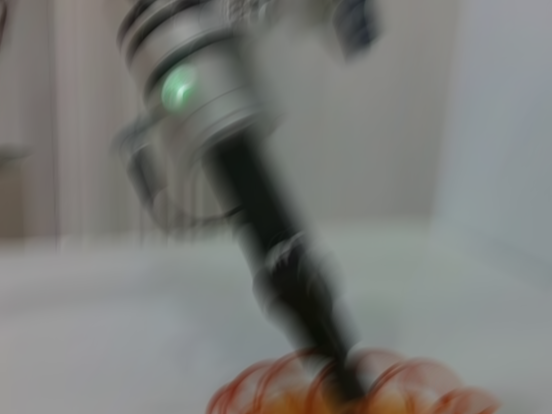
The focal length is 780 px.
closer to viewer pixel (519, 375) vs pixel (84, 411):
Pixel (84, 411)
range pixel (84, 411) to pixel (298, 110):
47 inches
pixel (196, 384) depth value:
17 inches
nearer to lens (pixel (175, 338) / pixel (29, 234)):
Pixel (175, 338)
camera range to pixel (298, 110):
61 inches
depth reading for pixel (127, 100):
66 inches
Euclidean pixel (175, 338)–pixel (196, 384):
3 inches
